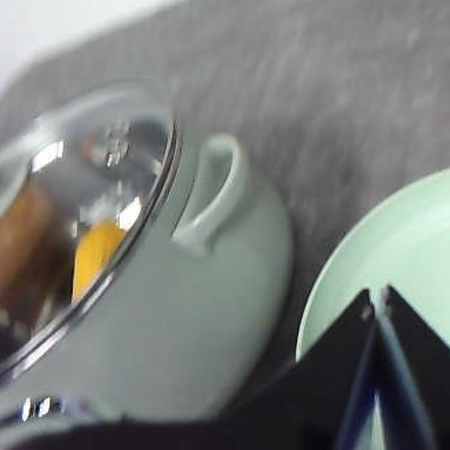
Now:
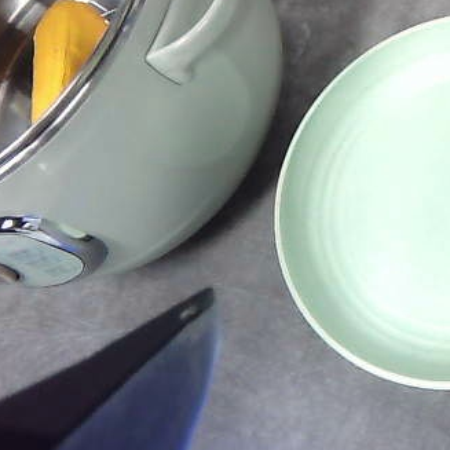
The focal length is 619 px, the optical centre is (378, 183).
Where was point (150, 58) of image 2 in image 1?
[174, 238]
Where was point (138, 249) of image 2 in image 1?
hidden
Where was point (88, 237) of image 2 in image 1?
[120, 422]
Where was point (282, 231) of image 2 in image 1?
hidden
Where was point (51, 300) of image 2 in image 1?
out of view
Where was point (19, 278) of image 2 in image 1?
out of view
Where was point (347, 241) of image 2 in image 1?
hidden
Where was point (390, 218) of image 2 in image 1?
hidden
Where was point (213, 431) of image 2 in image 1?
on the gripper
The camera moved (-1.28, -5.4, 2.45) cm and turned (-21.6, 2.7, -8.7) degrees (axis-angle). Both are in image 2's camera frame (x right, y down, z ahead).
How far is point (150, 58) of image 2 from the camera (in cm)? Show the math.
Match in image 1: (174, 238)
Lens distortion: small
Corrected for the turn = (174, 238) rotated by (21.6, -2.7, 8.7) degrees = (142, -38)
Shift in y = -38 - 58 = -96 px
Pixels from centre = -38 - 183 = -221 px
Depth = (focal length * move down - pixels from centre * move ahead) / shift = (619 * (-5.4) - (-221) * 2.45) / (-96) = (-3342.6 - (-541.45)) / (-96) = -2801.15 / (-96) = 29.2 cm
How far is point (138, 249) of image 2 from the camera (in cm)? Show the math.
Match in image 1: hidden, so can't triangulate
Depth by eye ~ 34.8 cm
